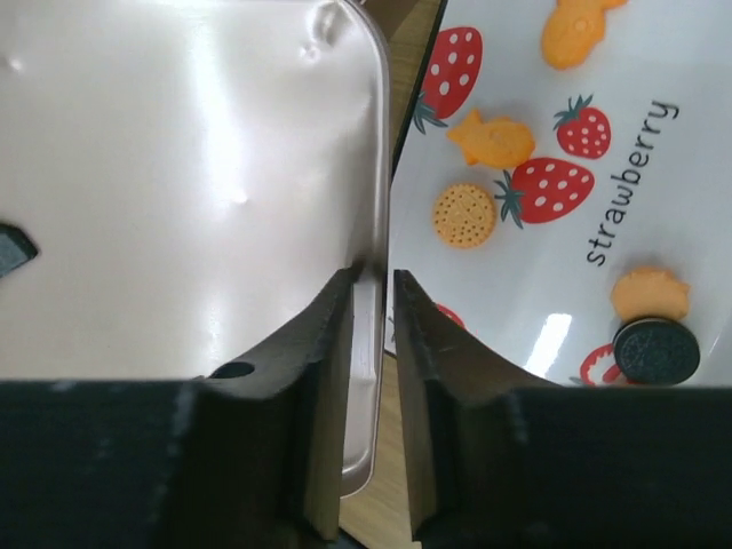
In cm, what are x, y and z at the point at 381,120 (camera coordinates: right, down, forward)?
(0.3, -5.1, 14.6)

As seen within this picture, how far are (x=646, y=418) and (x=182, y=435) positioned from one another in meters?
0.034

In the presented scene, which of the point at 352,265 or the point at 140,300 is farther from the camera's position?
the point at 140,300

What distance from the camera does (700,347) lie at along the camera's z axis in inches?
10.39

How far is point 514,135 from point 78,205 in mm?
267

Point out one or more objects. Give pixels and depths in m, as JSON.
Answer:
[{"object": "black sandwich cookie", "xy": [657, 351], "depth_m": 0.260}, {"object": "round orange biscuit", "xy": [464, 214], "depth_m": 0.328}]

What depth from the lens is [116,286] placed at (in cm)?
19.4

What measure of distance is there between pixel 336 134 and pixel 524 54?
0.235 meters

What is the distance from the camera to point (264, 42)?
154mm

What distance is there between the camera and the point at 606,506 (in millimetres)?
29

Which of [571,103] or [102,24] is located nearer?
[102,24]

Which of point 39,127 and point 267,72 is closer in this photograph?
point 267,72

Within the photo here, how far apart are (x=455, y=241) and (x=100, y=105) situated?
0.758 feet

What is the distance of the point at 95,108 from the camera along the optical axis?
7.09 inches

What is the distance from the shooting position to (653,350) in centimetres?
26.1

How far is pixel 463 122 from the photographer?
0.336 metres

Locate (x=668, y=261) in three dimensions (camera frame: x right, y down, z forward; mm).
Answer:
(184, -10, 274)

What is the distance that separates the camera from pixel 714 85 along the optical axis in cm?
26.9
